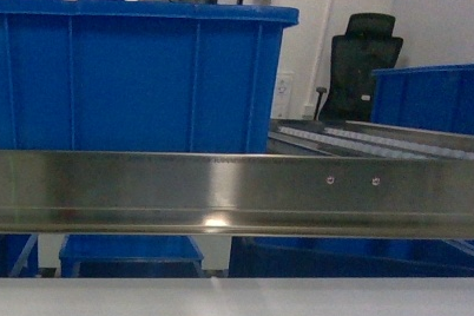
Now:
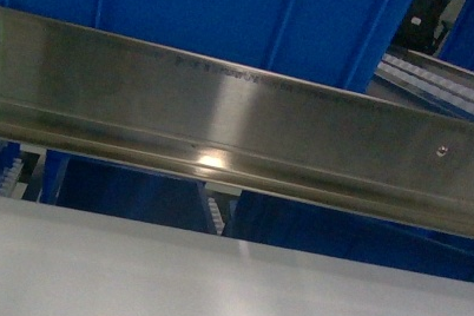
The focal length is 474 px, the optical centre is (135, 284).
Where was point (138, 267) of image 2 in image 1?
[135, 306]
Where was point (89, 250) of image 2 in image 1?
[96, 302]
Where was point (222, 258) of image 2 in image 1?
[199, 292]
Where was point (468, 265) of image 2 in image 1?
[429, 273]
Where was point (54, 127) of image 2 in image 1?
[57, 218]
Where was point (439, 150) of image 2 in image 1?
[327, 179]
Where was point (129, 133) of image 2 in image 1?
[108, 212]
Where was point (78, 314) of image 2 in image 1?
out of view
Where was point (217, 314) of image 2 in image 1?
out of view
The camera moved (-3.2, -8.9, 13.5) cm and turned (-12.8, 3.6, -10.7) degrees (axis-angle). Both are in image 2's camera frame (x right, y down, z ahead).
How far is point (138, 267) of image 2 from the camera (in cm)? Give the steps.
Same point in image 1: (135, 306)
Lens distortion: small
Without the rotation = (135, 306) rotated by (12.8, -3.6, 10.7) degrees = (111, 197)
Shift in y = 197 − 267 = -70 px
Pixels from centre = 197 − 284 = -87 px
Depth = (focal length × move down − pixels from centre × move ahead) ÷ shift = (474 × (-8.9) − (-87) × 13.5) ÷ (-70) = (-4218.6 − (-1174.5)) ÷ (-70) = -3044.1 ÷ (-70) = 43.5 cm
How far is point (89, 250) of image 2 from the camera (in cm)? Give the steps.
Same point in image 1: (96, 302)
Lens distortion: small
Without the rotation = (96, 302) rotated by (12.8, -3.6, 10.7) degrees = (72, 185)
Shift in y = 185 − 250 = -65 px
Pixels from centre = 185 − 284 = -99 px
Depth = (focal length × move down − pixels from centre × move ahead) ÷ shift = (474 × (-8.9) − (-99) × 13.5) ÷ (-65) = (-4218.6 − (-1336.5)) ÷ (-65) = -2882.1 ÷ (-65) = 44.3 cm
